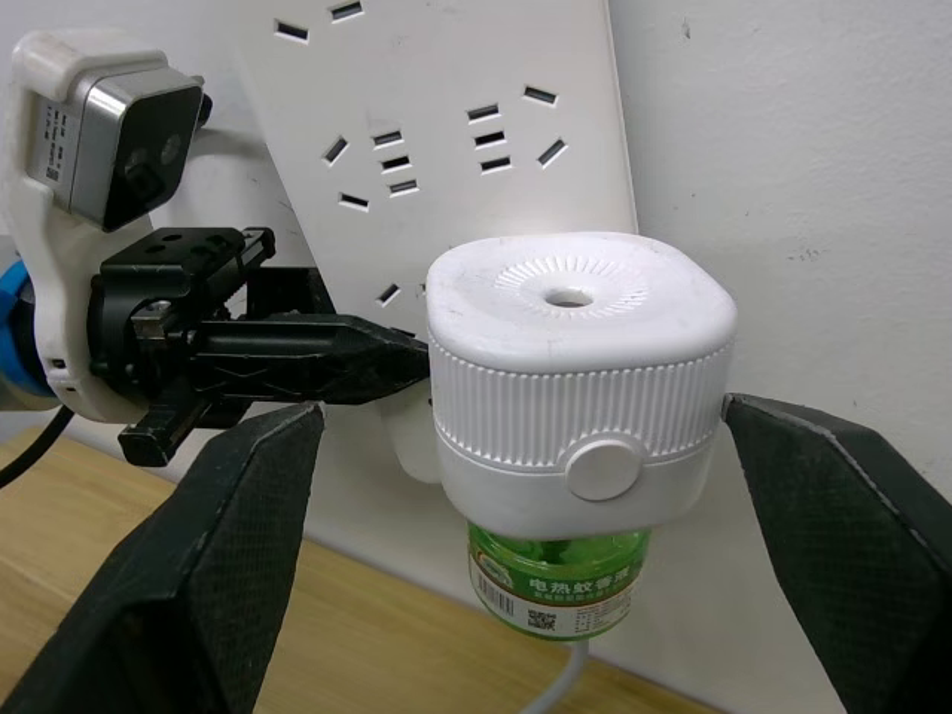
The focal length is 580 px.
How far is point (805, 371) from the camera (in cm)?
17.2
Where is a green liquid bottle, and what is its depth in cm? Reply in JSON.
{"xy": [557, 573], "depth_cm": 12.5}
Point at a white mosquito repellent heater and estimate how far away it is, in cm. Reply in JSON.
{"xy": [573, 388], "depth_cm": 9.1}
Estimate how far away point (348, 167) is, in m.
0.140
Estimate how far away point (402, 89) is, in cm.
12.9
